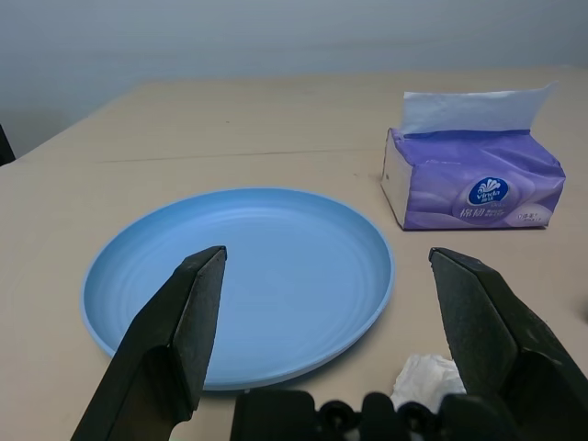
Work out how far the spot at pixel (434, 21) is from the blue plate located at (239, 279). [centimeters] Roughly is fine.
They're about 126 centimeters apart.

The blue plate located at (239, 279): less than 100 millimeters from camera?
No

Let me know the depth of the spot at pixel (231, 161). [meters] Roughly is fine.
It's 0.44 meters away.

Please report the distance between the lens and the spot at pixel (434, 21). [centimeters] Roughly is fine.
117 centimeters from the camera.

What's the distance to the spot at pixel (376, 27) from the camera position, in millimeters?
The spot at pixel (376, 27) sits about 1175 millimeters away.

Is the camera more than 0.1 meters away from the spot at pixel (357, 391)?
Yes

